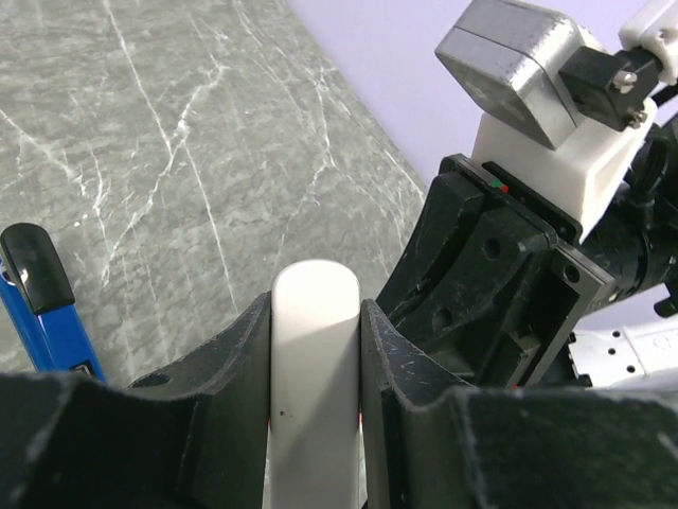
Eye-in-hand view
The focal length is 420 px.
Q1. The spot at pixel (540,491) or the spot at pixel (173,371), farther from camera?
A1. the spot at pixel (173,371)

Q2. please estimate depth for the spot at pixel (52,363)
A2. 26.7 cm

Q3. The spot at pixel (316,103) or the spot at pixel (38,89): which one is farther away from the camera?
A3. the spot at pixel (316,103)

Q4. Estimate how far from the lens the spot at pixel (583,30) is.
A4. 11.1 cm

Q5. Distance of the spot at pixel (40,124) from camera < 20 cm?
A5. no

